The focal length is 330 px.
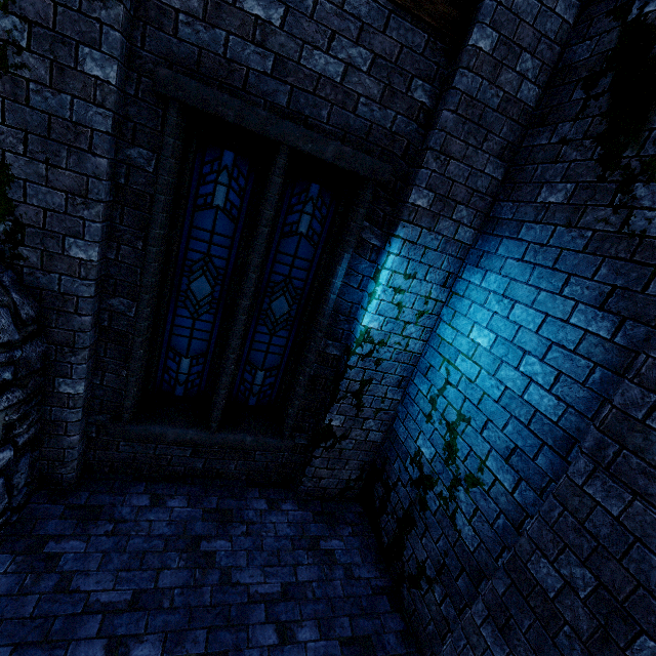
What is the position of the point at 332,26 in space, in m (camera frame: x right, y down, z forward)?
(0.04, -2.80, 3.05)

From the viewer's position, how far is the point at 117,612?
304 centimetres

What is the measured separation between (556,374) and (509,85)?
9.58 feet

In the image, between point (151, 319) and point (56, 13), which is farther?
point (151, 319)

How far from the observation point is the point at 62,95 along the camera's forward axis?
2590 mm

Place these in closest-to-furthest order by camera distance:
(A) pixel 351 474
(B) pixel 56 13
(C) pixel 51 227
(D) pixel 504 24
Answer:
(B) pixel 56 13
(C) pixel 51 227
(D) pixel 504 24
(A) pixel 351 474

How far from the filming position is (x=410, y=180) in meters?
3.66

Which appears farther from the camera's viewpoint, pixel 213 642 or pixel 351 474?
pixel 351 474

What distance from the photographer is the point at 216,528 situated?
4.07 meters

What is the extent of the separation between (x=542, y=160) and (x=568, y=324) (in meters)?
1.81

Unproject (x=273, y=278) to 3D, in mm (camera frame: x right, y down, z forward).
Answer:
(-699, -634, 4184)

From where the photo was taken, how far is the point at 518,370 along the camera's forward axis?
313 cm

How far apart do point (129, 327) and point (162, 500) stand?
7.44ft

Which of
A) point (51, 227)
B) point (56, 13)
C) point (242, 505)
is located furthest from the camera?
point (242, 505)

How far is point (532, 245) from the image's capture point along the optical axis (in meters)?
3.28

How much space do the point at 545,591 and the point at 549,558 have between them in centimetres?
22

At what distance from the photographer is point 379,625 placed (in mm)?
3652

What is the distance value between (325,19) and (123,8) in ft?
5.48

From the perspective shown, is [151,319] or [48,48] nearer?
[48,48]

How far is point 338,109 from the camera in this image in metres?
3.32

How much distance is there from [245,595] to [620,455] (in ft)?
12.2

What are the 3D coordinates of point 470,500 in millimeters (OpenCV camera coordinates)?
(1447, 1747, 3318)

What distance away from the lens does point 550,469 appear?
2668 millimetres
